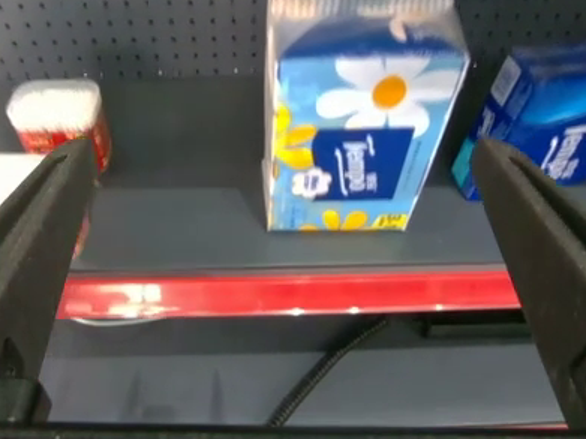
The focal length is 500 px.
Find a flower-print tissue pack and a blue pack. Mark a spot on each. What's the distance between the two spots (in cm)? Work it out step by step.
Flower-print tissue pack: pixel (369, 59), depth ≈ 33.7 cm
Blue pack: pixel (571, 95), depth ≈ 41.7 cm
Offset in the image plane ≈ 19.0 cm
Depth offset = 41.7 − 33.7 = 8.0 cm
Straight-line distance = √(offset in the image plane² + depth offset²) = √(19.0² + 8.0²) = 20.6 cm
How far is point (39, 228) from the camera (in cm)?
9.3
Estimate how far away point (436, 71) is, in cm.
34.6
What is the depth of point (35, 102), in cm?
49.1
